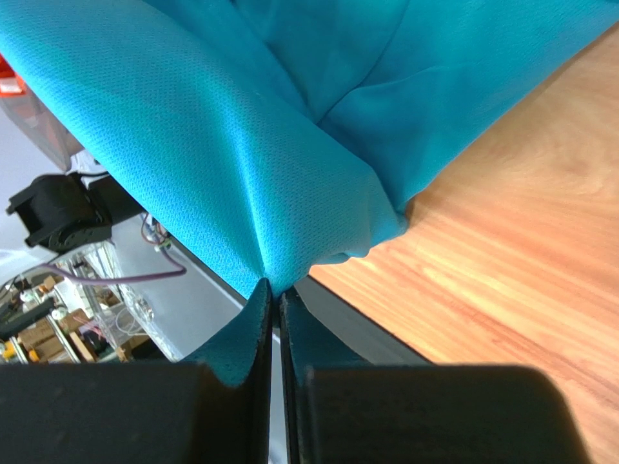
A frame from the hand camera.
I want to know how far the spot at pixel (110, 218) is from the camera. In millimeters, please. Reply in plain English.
Measured from the camera, the spot at pixel (110, 218) is 506 mm away.
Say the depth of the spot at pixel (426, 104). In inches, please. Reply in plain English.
Relative to the camera, the spot at pixel (426, 104) sits at a depth of 8.0 in.
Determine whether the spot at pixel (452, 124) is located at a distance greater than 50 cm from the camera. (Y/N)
N
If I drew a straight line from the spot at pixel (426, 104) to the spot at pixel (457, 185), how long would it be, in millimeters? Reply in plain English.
The spot at pixel (426, 104) and the spot at pixel (457, 185) are 48 mm apart.
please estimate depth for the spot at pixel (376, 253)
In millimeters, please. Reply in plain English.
The spot at pixel (376, 253) has a depth from the camera of 293 mm.
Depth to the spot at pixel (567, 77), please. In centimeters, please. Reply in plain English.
The distance from the camera to the spot at pixel (567, 77) is 16.8 cm.
